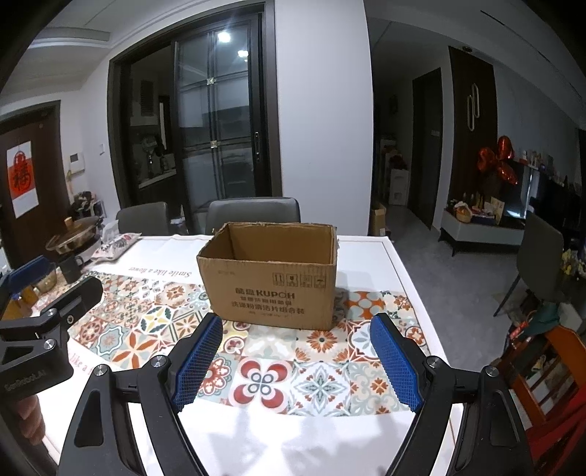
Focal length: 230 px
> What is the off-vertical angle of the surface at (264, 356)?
90°
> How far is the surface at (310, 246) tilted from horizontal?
89°
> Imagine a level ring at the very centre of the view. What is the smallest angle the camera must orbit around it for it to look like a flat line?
26°
